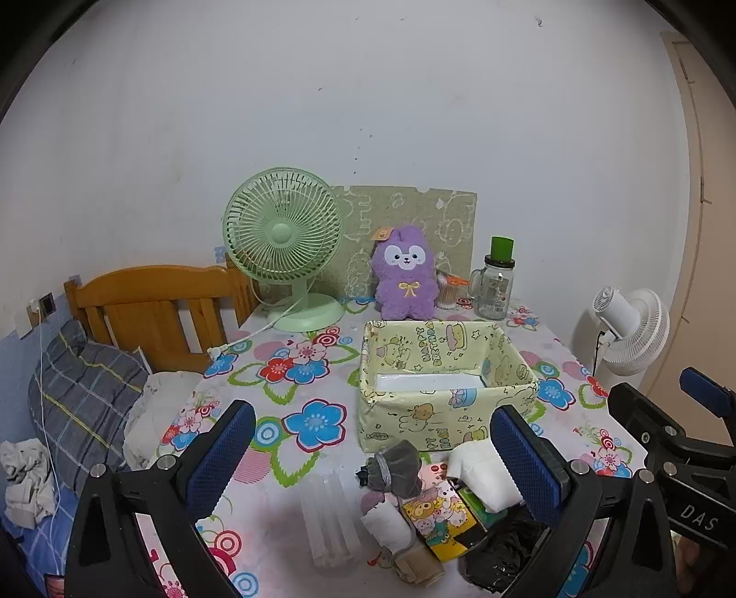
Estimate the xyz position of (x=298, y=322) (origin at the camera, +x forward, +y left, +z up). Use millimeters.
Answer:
(579, 151, -2)

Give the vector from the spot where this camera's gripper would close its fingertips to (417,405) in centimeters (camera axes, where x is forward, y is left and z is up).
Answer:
(13.0, -4.5, -4.6)

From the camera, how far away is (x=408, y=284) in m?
0.595

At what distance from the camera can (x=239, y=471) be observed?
27.3 cm

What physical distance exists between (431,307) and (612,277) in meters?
0.720

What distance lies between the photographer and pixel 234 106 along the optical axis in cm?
49.8

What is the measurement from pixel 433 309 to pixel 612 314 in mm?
550

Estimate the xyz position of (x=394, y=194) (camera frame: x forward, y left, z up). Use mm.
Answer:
(629, -56, 304)

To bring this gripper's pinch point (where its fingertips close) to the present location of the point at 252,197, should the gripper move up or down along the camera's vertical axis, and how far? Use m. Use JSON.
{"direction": "up", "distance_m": 0.245}

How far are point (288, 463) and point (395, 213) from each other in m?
0.579

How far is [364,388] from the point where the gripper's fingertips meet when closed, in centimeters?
14.2

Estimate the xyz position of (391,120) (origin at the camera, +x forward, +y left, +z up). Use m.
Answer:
(0.543, -0.048, 0.475)

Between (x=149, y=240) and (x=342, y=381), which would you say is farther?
(x=149, y=240)

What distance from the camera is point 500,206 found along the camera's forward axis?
636 mm

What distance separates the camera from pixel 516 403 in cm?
26.9

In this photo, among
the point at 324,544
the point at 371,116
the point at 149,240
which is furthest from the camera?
the point at 149,240

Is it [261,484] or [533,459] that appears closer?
[533,459]

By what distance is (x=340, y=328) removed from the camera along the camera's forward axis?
58.9 centimetres

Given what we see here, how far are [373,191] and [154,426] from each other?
700 mm

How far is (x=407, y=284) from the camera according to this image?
595mm

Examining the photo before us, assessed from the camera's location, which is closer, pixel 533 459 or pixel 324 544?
pixel 533 459

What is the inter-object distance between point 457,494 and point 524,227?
69.1 centimetres

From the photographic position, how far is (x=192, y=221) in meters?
0.629

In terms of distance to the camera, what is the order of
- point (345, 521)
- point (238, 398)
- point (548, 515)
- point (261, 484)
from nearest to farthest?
point (548, 515) < point (345, 521) < point (261, 484) < point (238, 398)

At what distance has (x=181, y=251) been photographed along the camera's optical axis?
66.2 centimetres

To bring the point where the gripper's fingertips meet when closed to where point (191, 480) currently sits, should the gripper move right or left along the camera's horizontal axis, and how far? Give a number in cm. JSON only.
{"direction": "left", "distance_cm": 5.0}

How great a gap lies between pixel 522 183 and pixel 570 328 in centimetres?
51.6
